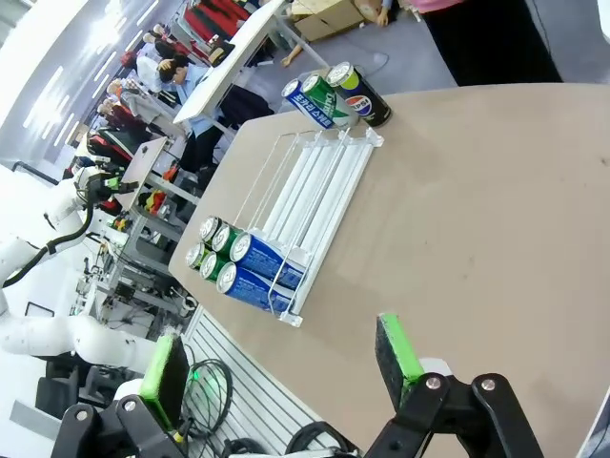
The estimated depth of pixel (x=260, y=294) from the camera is 543 millimetres.
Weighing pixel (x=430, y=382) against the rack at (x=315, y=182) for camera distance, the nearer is pixel (x=430, y=382).
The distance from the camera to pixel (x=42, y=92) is 3406 millimetres.
